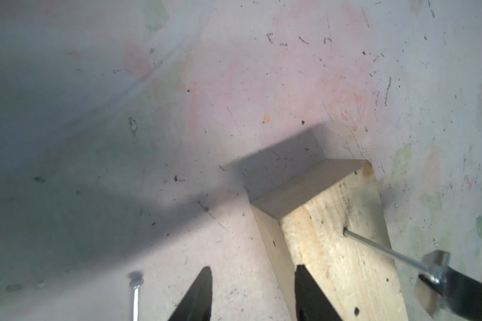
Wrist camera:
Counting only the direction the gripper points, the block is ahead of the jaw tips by 33 millimeters.
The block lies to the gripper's right.
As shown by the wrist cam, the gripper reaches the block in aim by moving up.
